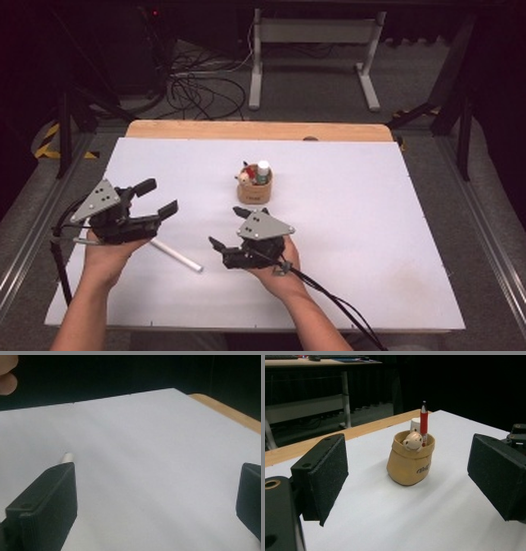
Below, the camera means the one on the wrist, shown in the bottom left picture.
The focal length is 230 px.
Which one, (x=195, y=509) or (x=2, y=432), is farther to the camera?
(x=2, y=432)

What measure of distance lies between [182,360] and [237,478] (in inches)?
45.69

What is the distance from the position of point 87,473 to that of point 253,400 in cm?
136.3

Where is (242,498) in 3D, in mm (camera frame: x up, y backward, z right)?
(-18, -90, 44)

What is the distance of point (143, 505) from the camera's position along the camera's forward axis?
0.778 ft

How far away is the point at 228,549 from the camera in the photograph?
20.4cm

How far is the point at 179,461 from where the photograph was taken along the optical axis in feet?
1.02

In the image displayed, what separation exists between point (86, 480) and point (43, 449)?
7.9 centimetres

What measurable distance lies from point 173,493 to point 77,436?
6.20 inches

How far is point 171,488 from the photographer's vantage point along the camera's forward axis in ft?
0.86

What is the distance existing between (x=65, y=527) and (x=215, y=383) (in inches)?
57.77

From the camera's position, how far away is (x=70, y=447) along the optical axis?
0.30m

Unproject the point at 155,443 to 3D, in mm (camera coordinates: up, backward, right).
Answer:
(14, -341, 37)

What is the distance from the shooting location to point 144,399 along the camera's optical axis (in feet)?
1.56

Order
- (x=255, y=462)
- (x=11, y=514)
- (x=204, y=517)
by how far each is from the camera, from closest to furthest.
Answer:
(x=11, y=514) → (x=204, y=517) → (x=255, y=462)

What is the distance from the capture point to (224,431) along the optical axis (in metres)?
0.40

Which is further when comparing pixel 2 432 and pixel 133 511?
pixel 2 432

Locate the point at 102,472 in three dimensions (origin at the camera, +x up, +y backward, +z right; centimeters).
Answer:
(-2.3, -27.3, -3.3)

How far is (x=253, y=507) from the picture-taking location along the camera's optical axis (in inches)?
3.29

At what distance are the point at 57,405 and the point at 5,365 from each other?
0.22 m

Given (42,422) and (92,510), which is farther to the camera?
(42,422)

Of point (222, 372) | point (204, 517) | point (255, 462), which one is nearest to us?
point (204, 517)

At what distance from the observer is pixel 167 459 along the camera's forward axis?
311mm
